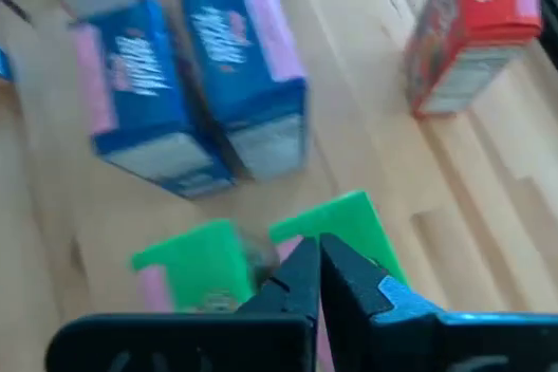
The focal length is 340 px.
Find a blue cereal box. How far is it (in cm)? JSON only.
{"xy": [149, 140], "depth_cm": 15.0}
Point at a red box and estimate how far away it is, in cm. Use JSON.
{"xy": [473, 31], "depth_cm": 20.1}
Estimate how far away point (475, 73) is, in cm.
24.3
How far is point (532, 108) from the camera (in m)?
0.31
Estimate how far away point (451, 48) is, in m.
0.22
